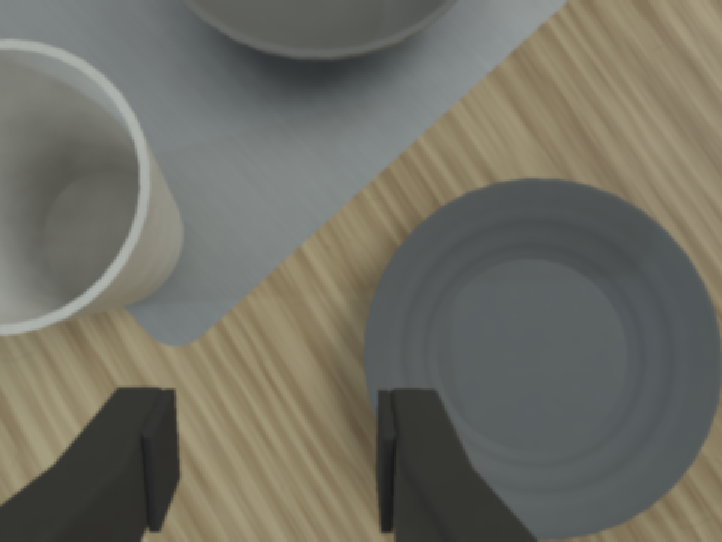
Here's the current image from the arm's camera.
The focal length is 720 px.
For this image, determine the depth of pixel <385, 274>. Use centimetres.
around 30.2 centimetres

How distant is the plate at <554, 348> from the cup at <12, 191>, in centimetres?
around 23.7 centimetres

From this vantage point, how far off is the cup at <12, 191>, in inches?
around 11.4 inches

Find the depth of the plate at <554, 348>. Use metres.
around 0.318 metres

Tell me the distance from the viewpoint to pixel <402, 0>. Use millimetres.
around 325 millimetres

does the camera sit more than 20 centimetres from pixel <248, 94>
yep

